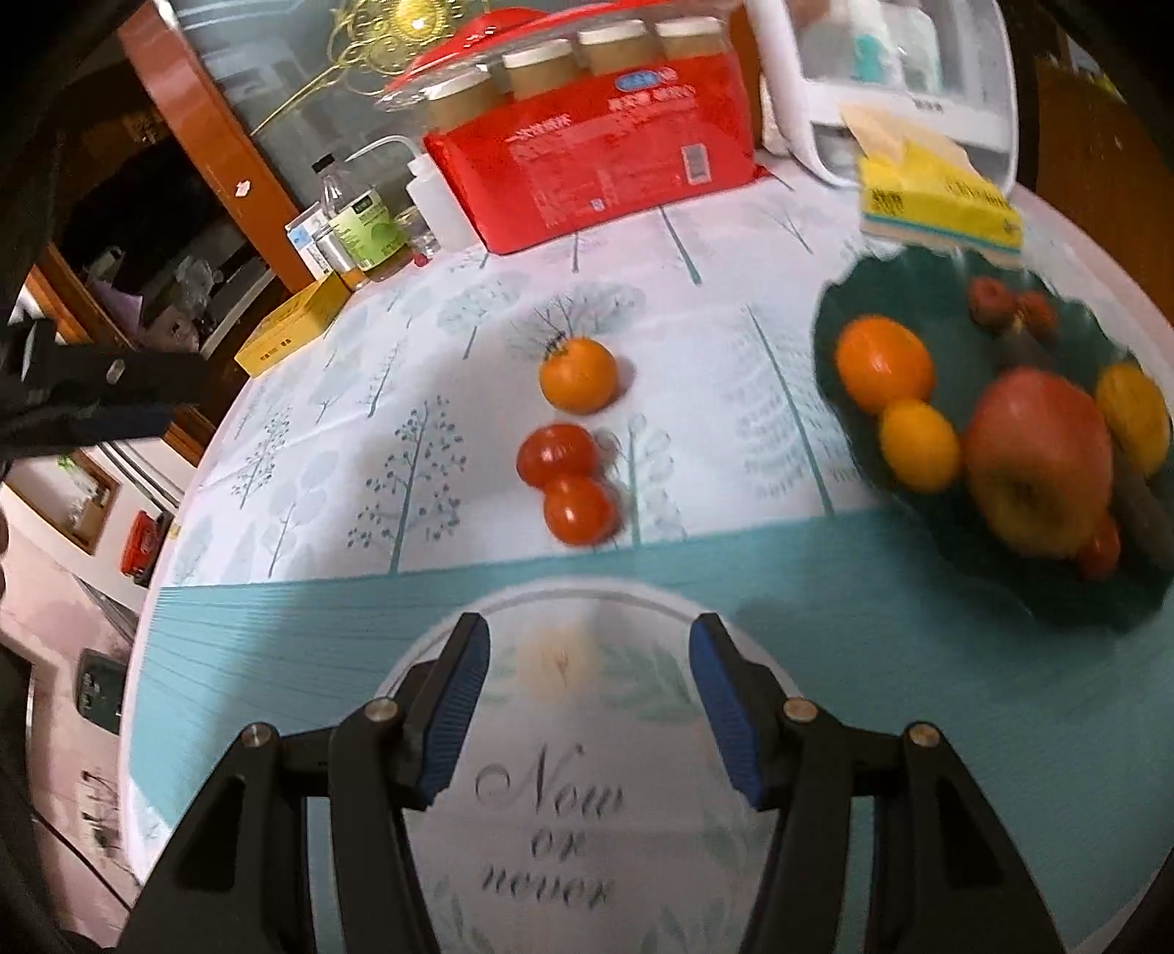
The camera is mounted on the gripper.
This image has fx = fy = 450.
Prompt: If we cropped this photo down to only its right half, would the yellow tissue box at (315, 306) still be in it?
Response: no

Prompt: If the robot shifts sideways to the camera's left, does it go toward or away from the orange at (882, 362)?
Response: away from

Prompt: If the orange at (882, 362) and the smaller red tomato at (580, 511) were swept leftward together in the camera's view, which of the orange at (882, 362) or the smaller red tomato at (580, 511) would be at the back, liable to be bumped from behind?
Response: the orange

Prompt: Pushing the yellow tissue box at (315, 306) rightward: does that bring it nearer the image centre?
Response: yes

